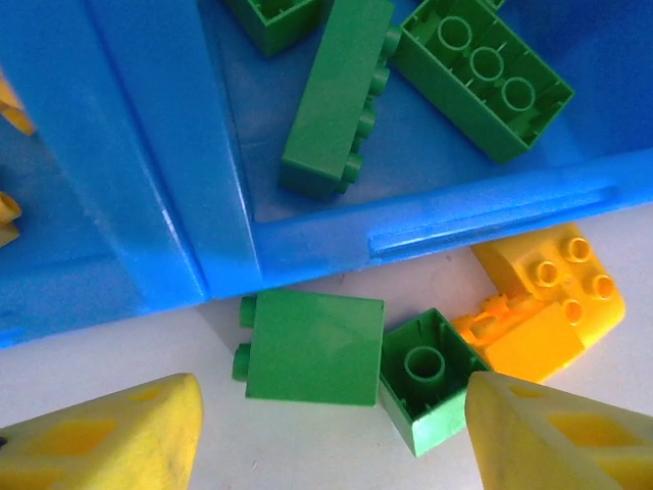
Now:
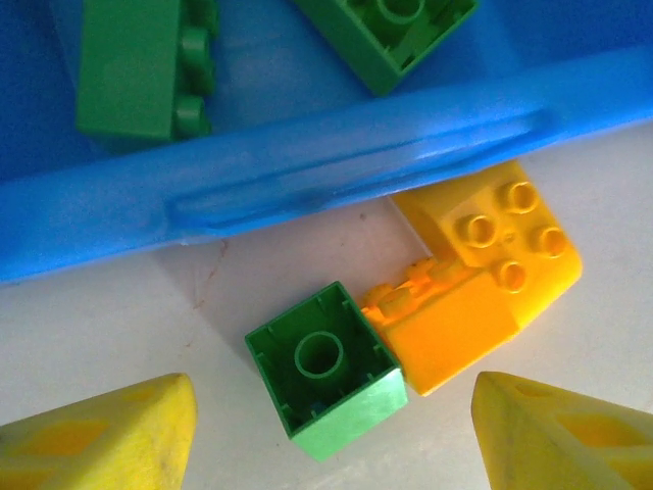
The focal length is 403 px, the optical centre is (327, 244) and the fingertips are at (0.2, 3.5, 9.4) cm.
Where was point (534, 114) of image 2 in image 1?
[604, 189]
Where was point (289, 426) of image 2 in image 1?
[408, 414]
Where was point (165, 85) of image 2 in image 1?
[346, 146]
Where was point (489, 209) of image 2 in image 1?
[552, 257]
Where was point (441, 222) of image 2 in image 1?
[515, 264]
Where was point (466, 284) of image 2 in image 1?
[542, 313]
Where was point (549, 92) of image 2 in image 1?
[615, 174]
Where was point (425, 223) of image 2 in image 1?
[500, 265]
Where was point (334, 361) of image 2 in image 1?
[437, 370]
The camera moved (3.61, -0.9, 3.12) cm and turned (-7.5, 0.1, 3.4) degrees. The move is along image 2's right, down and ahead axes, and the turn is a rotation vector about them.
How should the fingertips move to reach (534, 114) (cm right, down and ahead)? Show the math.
In image 1: (604, 189)
Lens distortion: small
With the camera's turn undone = (604, 189) rotated by (7.5, -0.1, -3.4) degrees = (606, 117)
Parallax in x = 606 − 534 = 72 px
Pixels from centre = 606 − 327 = 279 px
Depth = (focal length × move right − pixels from centre × move ahead) / parallax = (403 × 3.61 − 279 × 3.12) / 72 = (1454.83 − 870.48) / 72 = 584.35 / 72 = 8.1 cm
Right of the camera = (x − centre x) × depth / focal length = (534 − 327) × 8.1 / 403 = 4.2 cm
Down from the camera = (y − centre y) × depth / focal length = (114 − 244) × 8.1 / 403 = -2.6 cm
From the fingertips = (right, down, depth) − fingertips = (4.2, -2.6, 8.1) − (0.2, 3.5, 9.4) = (4.0, -6.1, -1.3) cm
Between the fingers? no
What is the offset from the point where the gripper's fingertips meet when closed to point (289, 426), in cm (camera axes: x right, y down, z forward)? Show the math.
In image 1: (408, 414)
Lens distortion: small
With the camera's turn undone = (408, 414) rotated by (7.5, -0.1, -3.4) degrees = (412, 350)
Parallax in x = 412 − 289 = 123 px
Pixels from centre = 412 − 327 = 85 px
Depth = (focal length × move right − pixels from centre × move ahead) / parallax = (403 × 3.61 − 85 × 3.12) / 123 = (1454.83 − 265.2) / 123 = 1189.63 / 123 = 9.7 cm
Right of the camera = (x − centre x) × depth / focal length = (289 − 327) × 9.7 / 403 = -0.9 cm
Down from the camera = (y − centre y) × depth / focal length = (426 − 244) × 9.7 / 403 = 4.4 cm
From the fingertips = (right, down, depth) − fingertips = (-0.9, 4.4, 9.7) − (0.2, 3.5, 9.4) = (-1.1, 0.9, 0.3) cm
Between the fingers? yes
